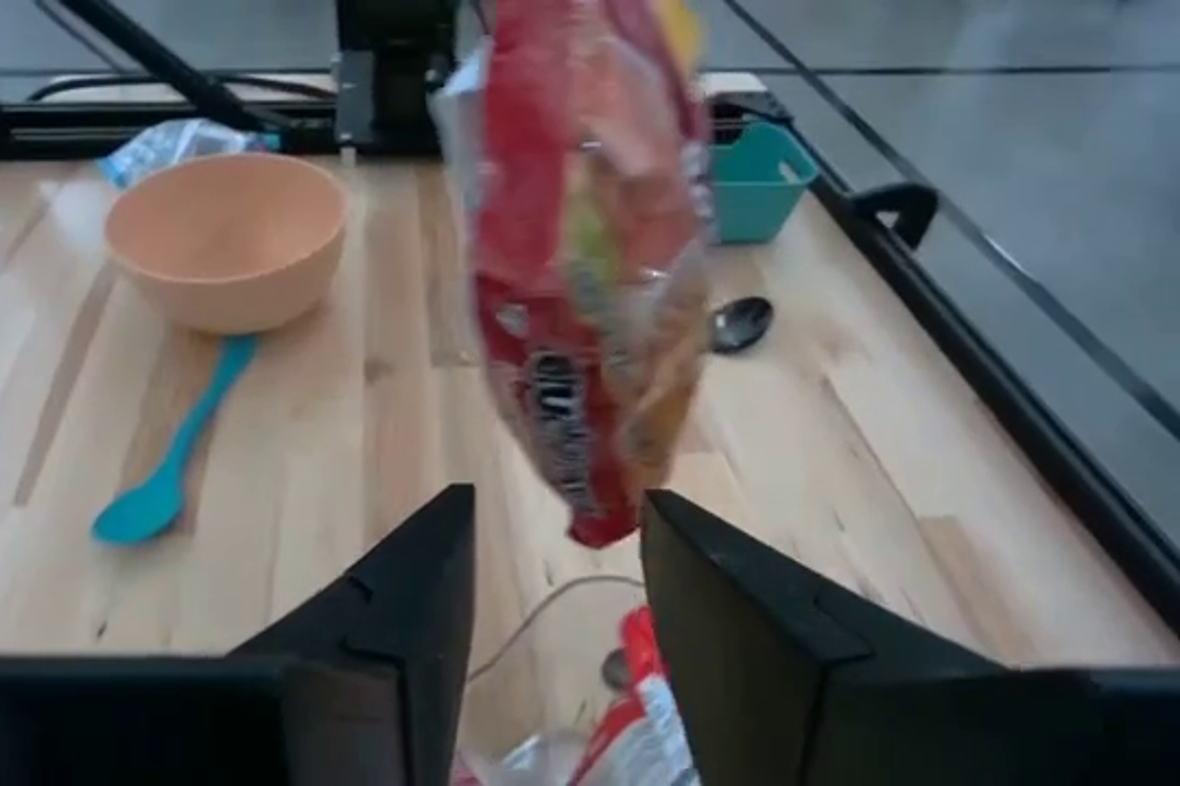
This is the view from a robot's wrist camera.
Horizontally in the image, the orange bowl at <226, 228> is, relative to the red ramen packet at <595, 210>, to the left.
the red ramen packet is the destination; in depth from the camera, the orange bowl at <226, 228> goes closer
